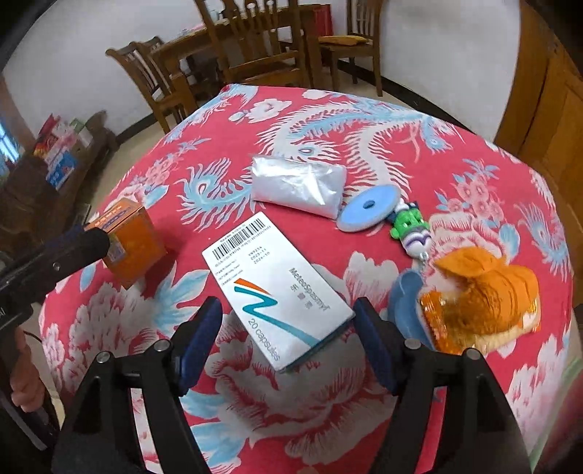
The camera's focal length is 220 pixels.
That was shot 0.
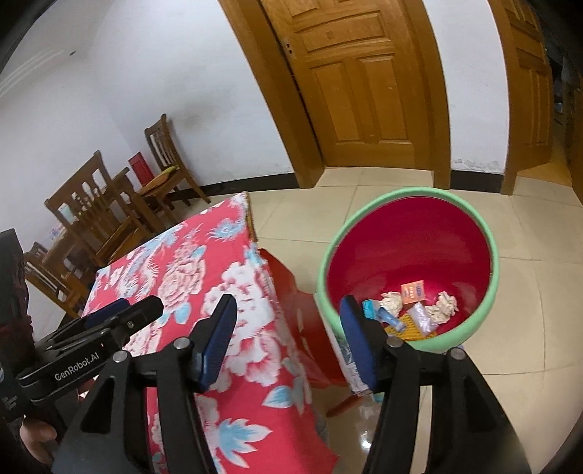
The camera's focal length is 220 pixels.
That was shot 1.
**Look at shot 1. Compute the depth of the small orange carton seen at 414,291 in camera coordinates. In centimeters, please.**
40.0 centimetres.

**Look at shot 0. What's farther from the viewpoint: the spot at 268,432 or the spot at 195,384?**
The spot at 268,432.

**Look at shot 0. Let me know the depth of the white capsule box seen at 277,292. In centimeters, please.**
11.7 centimetres.

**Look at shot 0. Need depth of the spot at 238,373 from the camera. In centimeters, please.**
11.4 centimetres.

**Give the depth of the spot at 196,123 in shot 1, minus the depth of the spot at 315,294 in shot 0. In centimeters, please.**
133.8 centimetres.

